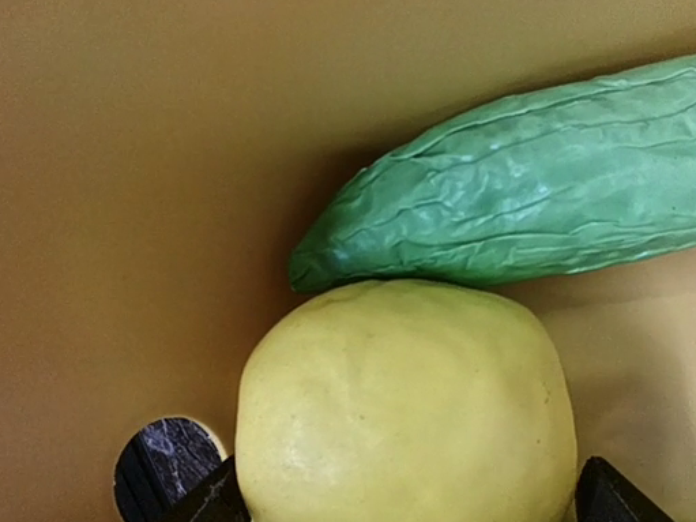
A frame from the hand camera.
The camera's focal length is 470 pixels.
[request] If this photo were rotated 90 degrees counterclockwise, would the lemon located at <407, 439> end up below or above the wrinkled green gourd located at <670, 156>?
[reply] below
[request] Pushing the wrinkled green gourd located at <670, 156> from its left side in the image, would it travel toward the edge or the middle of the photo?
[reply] the edge
